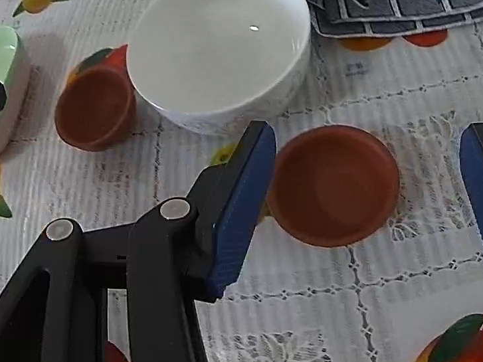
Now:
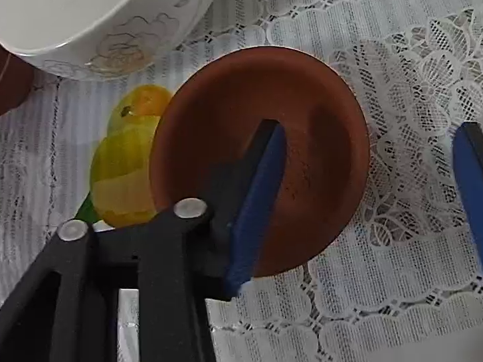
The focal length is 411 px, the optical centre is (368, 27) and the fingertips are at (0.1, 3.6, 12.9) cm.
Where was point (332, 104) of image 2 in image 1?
[377, 159]
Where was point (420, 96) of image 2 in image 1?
[422, 159]
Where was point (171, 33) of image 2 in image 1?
[275, 111]
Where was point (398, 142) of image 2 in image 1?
[408, 183]
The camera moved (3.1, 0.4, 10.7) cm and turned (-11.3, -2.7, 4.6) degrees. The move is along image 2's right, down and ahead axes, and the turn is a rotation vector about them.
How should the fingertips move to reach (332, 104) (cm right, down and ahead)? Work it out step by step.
Same point in image 1: (377, 159)
Lens distortion: small
Without the rotation = (377, 159) rotated by (11.3, 2.7, -4.6) degrees = (403, 72)
Parallax in x = 403 - 332 = 71 px
Pixels from centre = 403 - 368 = 35 px
Depth = (focal length * move right - pixels from centre * move ahead) / parallax = (411 * 3.1 - 35 * 10.7) / 71 = (1274.1 - 374.5) / 71 = 899.6 / 71 = 12.7 cm
Right of the camera = (x - centre x) * depth / focal length = (332 - 368) * 12.7 / 411 = -1.1 cm
Down from the camera = (y - centre y) * depth / focal length = (104 - 27) * 12.7 / 411 = 2.4 cm
Offset = (right, down, depth) - fingertips = (-1.1, 2.4, 12.7) - (0.1, 3.6, 12.9) = (-1.2, -1.2, -0.2) cm
Between the fingers? maybe
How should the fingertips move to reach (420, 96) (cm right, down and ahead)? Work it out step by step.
Same point in image 1: (422, 159)
Lens distortion: too large to triangulate
Estimated depth ≈ 14.5 cm
Right of the camera = (x - centre x) * depth / focal length = (420 - 368) * 14.5 / 411 = 1.8 cm
Down from the camera = (y - centre y) * depth / focal length = (96 - 27) * 14.5 / 411 = 2.4 cm
Offset = (right, down, depth) - fingertips = (1.8, 2.4, 14.5) - (0.1, 3.6, 12.9) = (1.7, -1.2, 1.6) cm
Between the fingers? no
